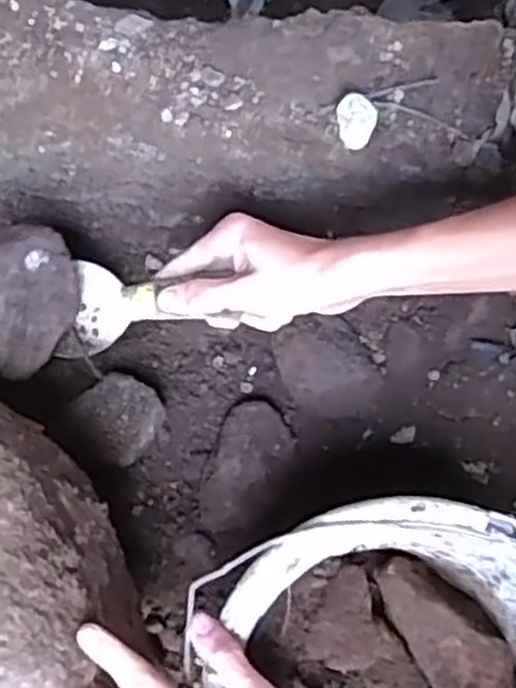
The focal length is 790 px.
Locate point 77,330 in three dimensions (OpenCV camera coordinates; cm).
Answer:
(-13.9, -1.0, 60.9)

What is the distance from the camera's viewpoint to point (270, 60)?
556 millimetres

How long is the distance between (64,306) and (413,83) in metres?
0.296

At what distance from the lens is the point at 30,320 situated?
56.5 centimetres

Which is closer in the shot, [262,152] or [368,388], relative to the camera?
[262,152]

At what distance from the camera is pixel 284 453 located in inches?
24.60

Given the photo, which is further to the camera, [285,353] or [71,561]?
[285,353]

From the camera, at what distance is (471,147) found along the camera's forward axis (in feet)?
1.798

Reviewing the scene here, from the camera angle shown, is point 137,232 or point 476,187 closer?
point 476,187

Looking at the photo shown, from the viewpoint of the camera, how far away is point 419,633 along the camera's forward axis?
561 millimetres

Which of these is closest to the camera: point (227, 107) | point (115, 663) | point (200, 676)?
point (115, 663)

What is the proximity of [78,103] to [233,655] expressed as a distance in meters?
0.377

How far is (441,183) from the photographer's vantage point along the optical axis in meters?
0.572

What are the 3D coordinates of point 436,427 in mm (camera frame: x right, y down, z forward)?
(150, 69, 665)

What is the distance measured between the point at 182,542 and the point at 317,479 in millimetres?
121

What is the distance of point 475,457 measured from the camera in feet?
2.165

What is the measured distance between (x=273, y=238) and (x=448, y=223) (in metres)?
0.117

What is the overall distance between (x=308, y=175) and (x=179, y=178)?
0.097 meters

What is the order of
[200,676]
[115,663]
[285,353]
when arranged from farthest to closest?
[285,353] > [200,676] > [115,663]

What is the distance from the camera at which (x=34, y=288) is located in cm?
56.4

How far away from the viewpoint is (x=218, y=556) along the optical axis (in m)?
0.618

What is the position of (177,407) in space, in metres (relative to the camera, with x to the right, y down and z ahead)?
(-0.065, 0.051, 0.642)

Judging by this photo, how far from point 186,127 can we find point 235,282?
0.117 m
